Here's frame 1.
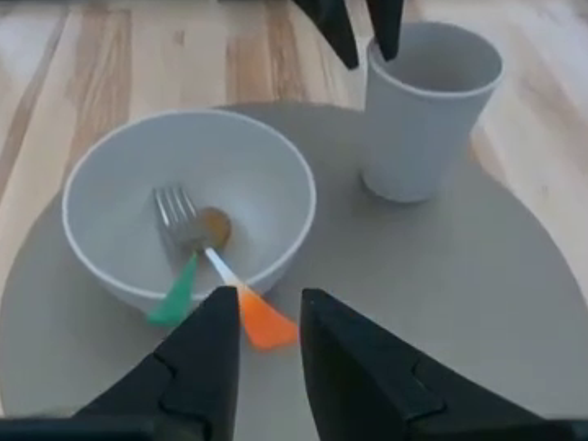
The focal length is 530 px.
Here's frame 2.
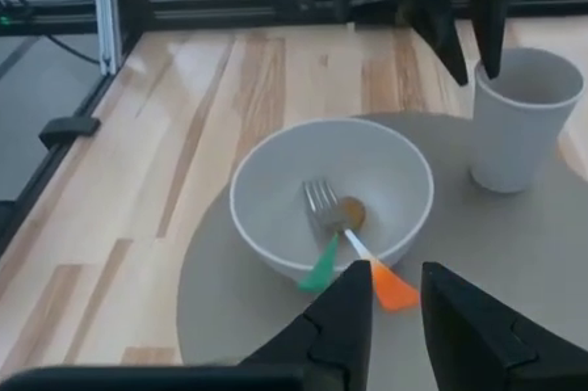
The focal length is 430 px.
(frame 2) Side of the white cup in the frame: right.
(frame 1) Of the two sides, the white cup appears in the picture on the right.
